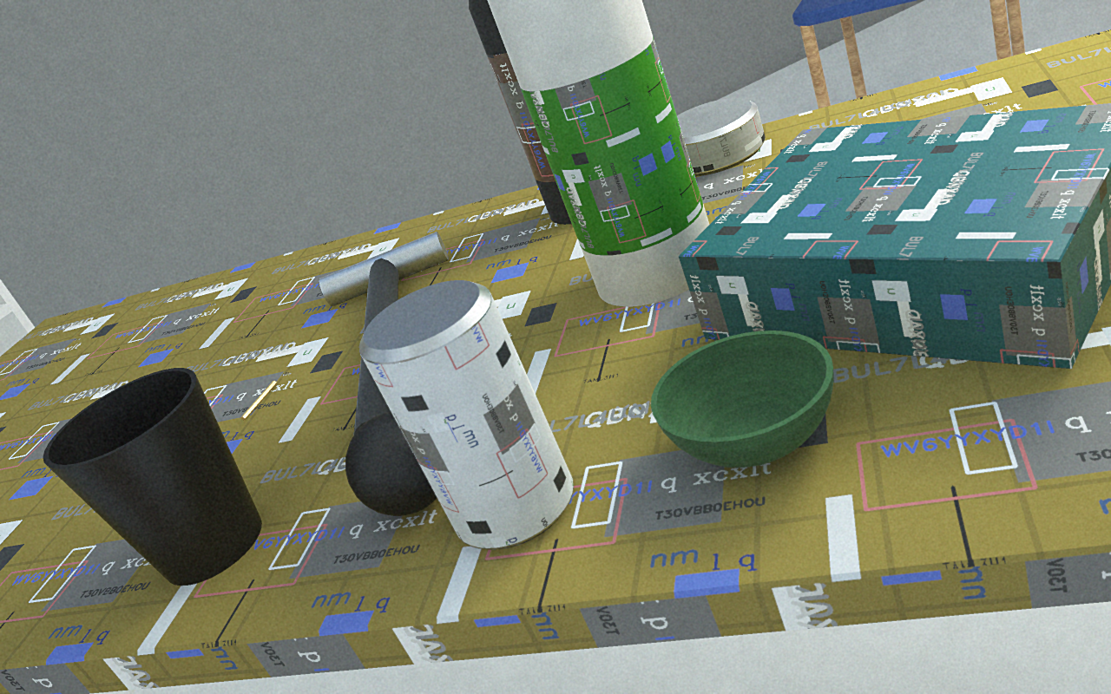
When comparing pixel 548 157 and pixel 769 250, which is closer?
pixel 769 250

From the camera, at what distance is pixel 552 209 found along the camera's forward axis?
80.4cm

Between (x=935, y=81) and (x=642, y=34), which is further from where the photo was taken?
(x=935, y=81)

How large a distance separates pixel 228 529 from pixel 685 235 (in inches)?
13.01

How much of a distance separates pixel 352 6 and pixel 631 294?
95.48 inches

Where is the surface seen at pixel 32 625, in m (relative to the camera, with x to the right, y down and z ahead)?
(-0.310, 0.166, 0.563)

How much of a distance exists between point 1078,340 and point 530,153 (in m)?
0.457

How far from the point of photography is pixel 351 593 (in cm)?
48.2

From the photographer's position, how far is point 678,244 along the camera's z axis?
61.4cm

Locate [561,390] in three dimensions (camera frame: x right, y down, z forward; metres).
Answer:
(0.003, 0.027, 0.578)

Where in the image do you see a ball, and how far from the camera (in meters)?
[386,469], 0.489 meters

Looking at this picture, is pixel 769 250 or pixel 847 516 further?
pixel 769 250

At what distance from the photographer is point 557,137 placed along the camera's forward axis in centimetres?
58.6

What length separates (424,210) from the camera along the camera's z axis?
3057 millimetres

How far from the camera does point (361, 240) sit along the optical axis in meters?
0.958

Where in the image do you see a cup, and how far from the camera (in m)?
(161,475), 0.499 m

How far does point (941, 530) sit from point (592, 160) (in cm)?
30.6

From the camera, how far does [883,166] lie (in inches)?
21.49

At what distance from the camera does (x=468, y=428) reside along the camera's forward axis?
0.429 meters
